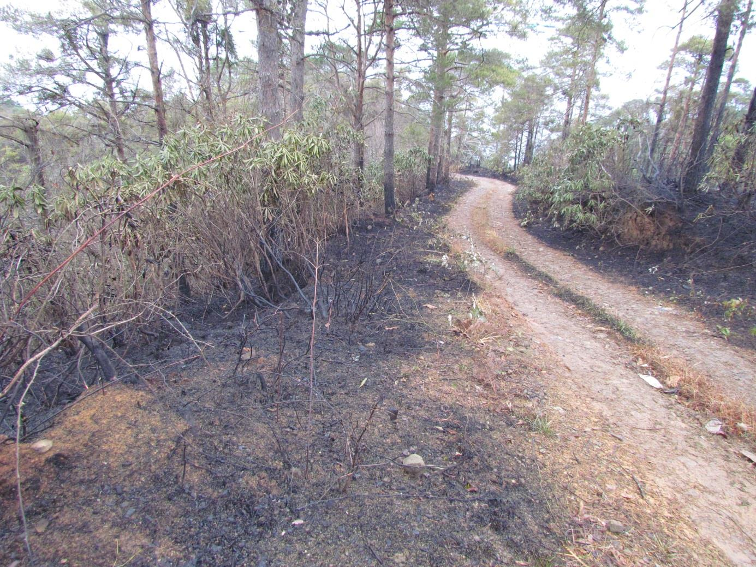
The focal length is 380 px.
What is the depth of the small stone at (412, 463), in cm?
212.9
